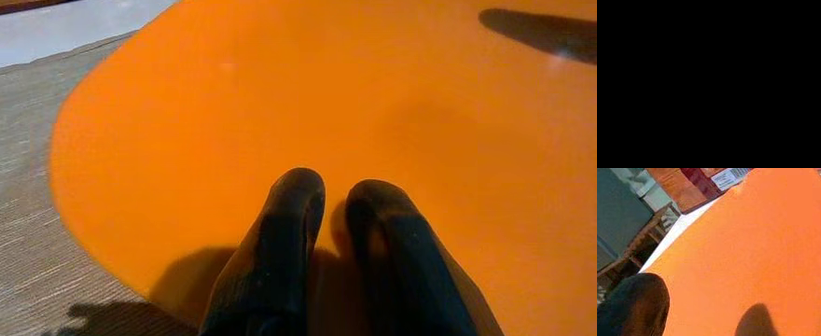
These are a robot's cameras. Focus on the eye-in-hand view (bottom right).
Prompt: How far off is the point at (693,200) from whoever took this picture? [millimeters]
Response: I'd say 470 mm.

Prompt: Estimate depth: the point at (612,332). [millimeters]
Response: Its depth is about 69 mm.

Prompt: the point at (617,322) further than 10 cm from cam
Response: No.

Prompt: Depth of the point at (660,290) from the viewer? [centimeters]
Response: Estimated at 9.5 cm.

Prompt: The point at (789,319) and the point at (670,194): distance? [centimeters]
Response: I get 40.6 cm.

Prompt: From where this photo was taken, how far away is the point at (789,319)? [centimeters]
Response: It's roughly 10.1 cm from the lens.

